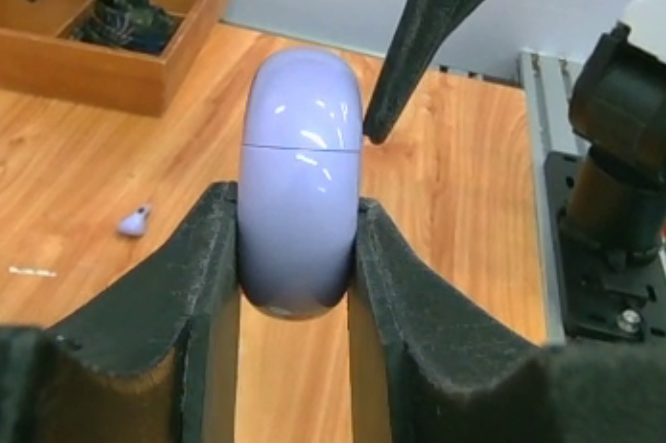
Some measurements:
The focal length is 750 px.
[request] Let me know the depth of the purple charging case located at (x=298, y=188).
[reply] Around 11.7 centimeters
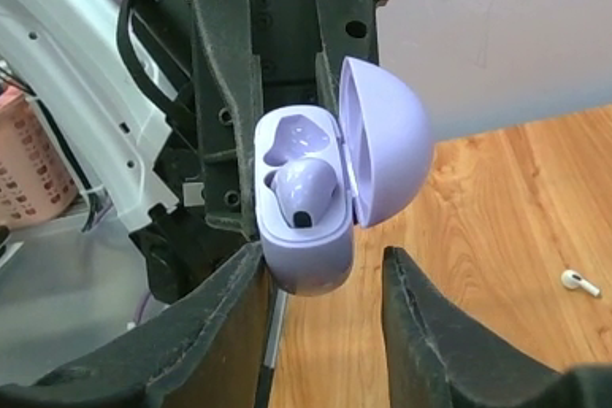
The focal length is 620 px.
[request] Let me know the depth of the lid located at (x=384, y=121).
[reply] Around 13.3 centimeters
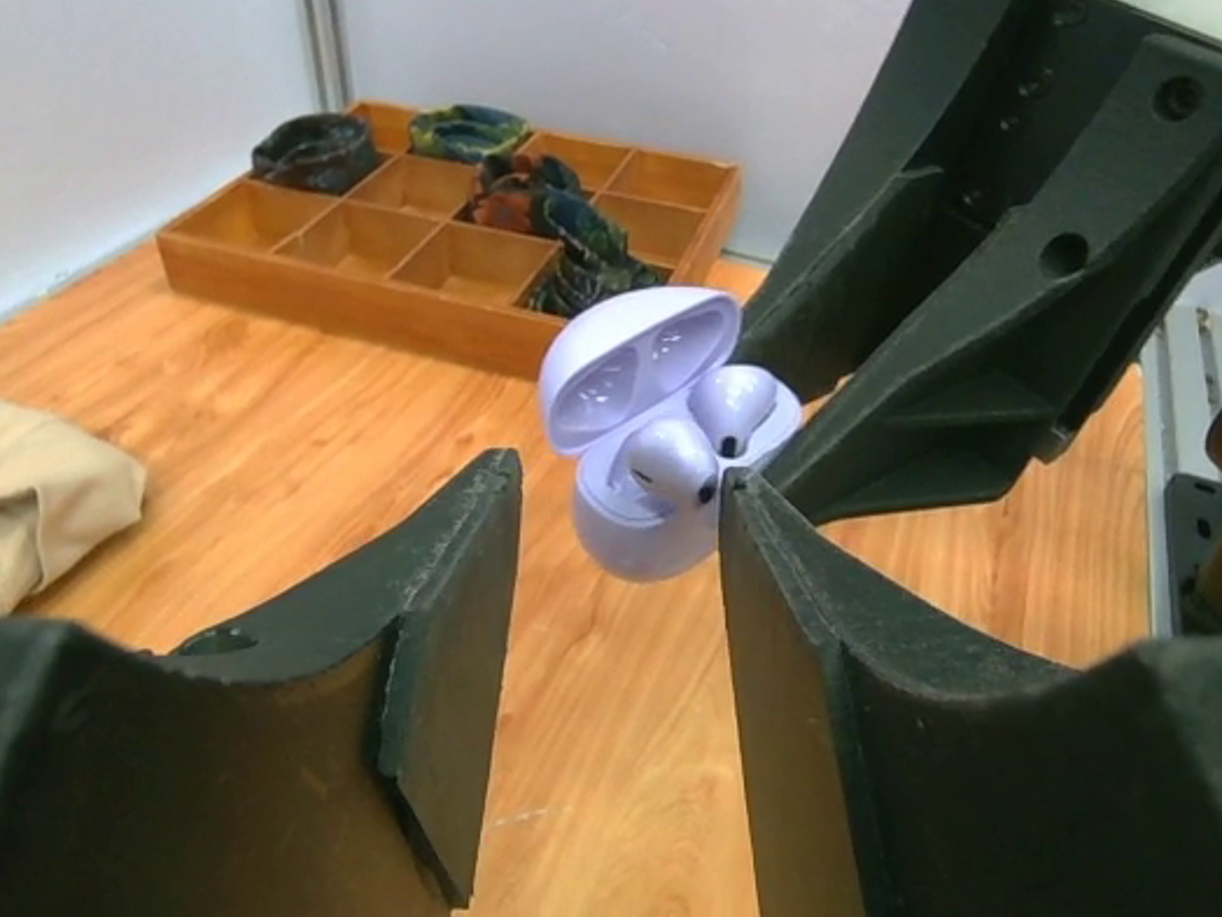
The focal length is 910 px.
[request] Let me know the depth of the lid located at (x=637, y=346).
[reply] Around 16.0 centimeters
